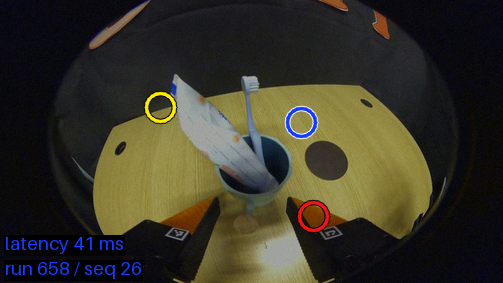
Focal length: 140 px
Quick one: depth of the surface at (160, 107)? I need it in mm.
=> 390 mm.
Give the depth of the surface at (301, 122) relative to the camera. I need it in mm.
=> 329 mm.
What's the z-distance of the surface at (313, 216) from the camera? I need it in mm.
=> 94 mm.
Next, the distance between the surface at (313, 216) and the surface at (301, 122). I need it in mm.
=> 279 mm.
